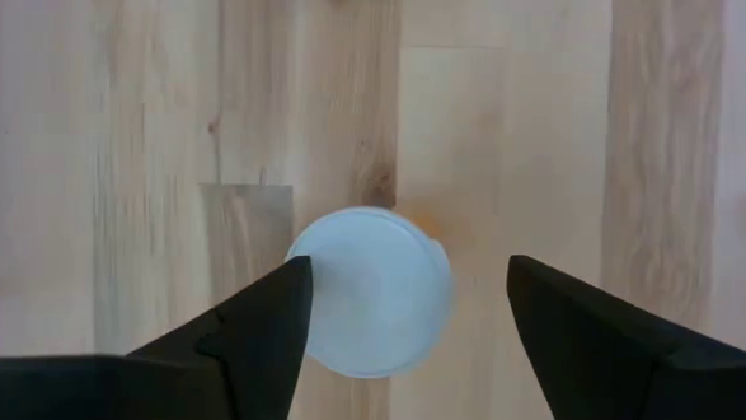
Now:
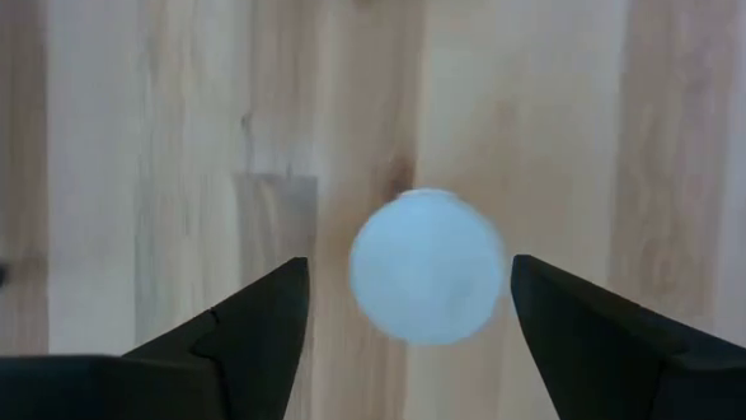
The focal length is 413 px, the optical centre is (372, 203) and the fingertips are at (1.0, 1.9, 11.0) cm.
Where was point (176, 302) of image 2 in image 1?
[139, 323]
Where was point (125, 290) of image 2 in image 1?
[82, 311]
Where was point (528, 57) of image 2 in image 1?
[510, 60]
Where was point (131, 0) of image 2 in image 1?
out of view
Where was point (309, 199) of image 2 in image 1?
[284, 210]
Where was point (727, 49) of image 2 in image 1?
[715, 48]
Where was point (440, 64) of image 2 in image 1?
[419, 67]
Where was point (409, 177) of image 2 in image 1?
[391, 185]
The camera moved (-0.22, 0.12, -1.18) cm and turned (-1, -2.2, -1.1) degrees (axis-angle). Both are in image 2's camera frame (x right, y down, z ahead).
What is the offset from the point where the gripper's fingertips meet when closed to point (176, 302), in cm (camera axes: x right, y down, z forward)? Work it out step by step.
In image 1: (139, 323)
Lens distortion: small
Corrected for the turn = (139, 323) rotated by (1, 2.2, 1.1) degrees = (158, 309)
Parallax in x = 158 - 176 = -18 px
Pixels from centre = 158 - 372 = -214 px
Depth = (focal length * move right - pixels from centre * move ahead) / parallax = (413 * (-0.22) - (-214) * (-1.18)) / (-18) = (-90.86 - 252.52) / (-18) = -343.38 / (-18) = 19.1 cm
Right of the camera = (x - centre x) * depth / focal length = (176 - 372) * 19.1 / 413 = -9.1 cm
Down from the camera = (y - centre y) * depth / focal length = (302 - 203) * 19.1 / 413 = 4.6 cm
Offset = (right, down, depth) - fingertips = (-9.1, 4.6, 19.1) - (1.0, 1.9, 11.0) = (-10.1, 2.7, 8.1) cm
Is that point where the fingertips would close? no
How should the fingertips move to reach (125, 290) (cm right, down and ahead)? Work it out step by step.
In image 1: (82, 311)
Lens distortion: small
Corrected for the turn = (82, 311) rotated by (1, 2.2, 1.1) degrees = (104, 295)
Parallax in x = 104 - 125 = -21 px
Pixels from centre = 104 - 372 = -268 px
Depth = (focal length * move right - pixels from centre * move ahead) / parallax = (413 * (-0.22) - (-268) * (-1.18)) / (-21) = (-90.86 - 316.24) / (-21) = -407.1 / (-21) = 19.4 cm
Right of the camera: about -11.8 cm
Down from the camera: about 4.1 cm
Offset = (right, down, depth) - fingertips = (-11.8, 4.1, 19.4) - (1.0, 1.9, 11.0) = (-12.8, 2.2, 8.4) cm
Is that point where the fingertips would close? no
